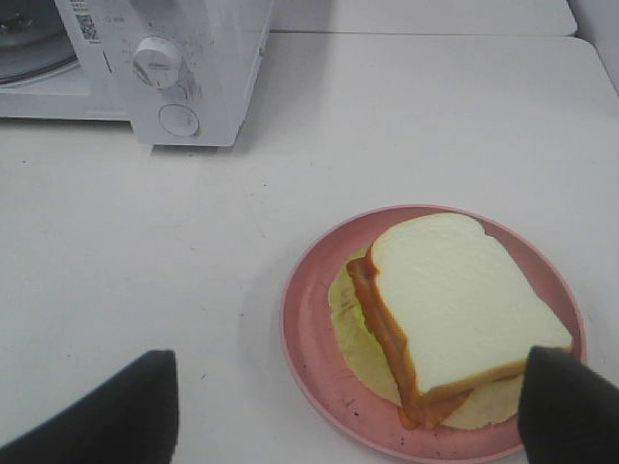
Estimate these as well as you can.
Q1. How far does the hand have to reach forward to get level with the pink plate at (x=311, y=333)? Tell me briefly.
A1. 252 millimetres more.

Q2. What's the along-axis gap between the gripper tips and the sandwich at (x=461, y=300)? Tell me briefly.
A2. Close to 227 millimetres.

Q3. Test item: indicate whether the sandwich at (x=461, y=300) is located left or right of the gripper. Tell me briefly.
A3. Confirmed: right.

Q4. How far must I translate sideways so my jaws align with the pink plate at (x=311, y=333)? Tell me briefly.
A4. About 23 millimetres to the left.

